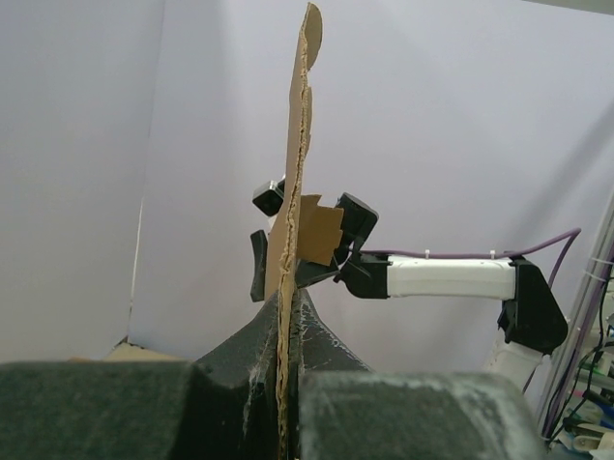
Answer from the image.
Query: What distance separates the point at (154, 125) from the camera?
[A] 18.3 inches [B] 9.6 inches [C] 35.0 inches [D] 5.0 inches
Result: [C]
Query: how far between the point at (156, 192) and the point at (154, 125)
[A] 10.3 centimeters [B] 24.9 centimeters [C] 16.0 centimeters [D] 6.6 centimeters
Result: [C]
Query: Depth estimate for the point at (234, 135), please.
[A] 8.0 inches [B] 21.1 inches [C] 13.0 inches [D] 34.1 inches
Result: [D]
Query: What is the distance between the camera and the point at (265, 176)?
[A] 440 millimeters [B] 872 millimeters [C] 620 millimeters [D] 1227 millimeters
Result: [B]
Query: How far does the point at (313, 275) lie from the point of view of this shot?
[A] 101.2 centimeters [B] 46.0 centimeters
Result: [B]
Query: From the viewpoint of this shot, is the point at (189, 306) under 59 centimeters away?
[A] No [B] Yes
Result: [A]
